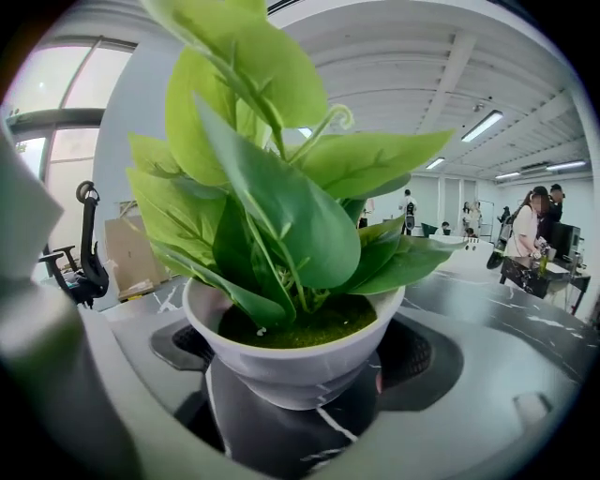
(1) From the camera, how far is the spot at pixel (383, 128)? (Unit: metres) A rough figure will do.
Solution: approx. 2.30 m
